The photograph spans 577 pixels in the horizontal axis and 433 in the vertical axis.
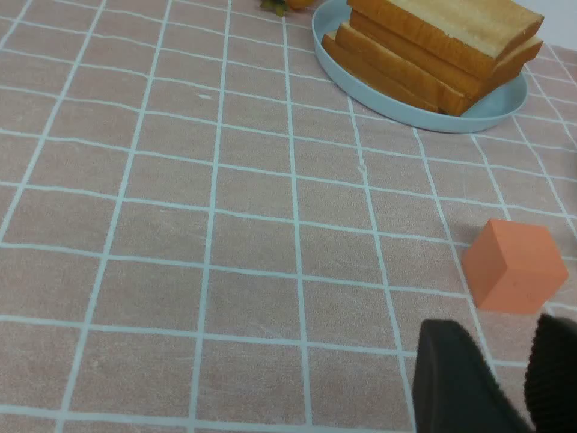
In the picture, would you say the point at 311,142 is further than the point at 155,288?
Yes

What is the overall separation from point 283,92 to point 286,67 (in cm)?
3.9

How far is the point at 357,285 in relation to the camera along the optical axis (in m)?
0.30

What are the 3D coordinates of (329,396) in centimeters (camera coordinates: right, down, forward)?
(1.8, 8.0, 24.1)

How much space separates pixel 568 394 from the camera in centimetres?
10.3

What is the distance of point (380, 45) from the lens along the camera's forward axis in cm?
41.6

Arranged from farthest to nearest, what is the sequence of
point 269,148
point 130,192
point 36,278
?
1. point 269,148
2. point 130,192
3. point 36,278

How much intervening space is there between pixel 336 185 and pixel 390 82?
0.383 feet

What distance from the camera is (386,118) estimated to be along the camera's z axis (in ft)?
1.42

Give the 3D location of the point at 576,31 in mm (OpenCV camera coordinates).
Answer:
(298, -191, 567)

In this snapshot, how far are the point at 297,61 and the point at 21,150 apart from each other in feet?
0.80

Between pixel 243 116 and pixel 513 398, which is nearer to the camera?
pixel 513 398

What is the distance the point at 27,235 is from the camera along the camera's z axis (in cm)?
25.7

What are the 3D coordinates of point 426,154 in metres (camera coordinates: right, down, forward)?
(0.105, -0.047, 0.412)

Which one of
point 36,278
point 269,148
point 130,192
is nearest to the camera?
point 36,278

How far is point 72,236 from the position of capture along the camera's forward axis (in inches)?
10.40

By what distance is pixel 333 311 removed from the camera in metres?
0.28

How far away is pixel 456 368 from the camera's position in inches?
3.71

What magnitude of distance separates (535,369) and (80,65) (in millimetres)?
345

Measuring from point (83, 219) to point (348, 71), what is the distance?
0.25 meters

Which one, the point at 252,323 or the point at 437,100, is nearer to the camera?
the point at 252,323

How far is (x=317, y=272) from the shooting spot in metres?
0.29
